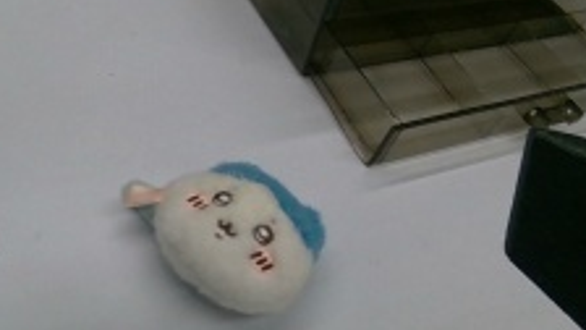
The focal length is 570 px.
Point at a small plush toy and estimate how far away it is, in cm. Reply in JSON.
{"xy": [236, 231], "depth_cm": 20.6}
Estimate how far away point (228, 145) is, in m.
0.28
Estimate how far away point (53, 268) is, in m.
0.22
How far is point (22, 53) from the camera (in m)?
0.30
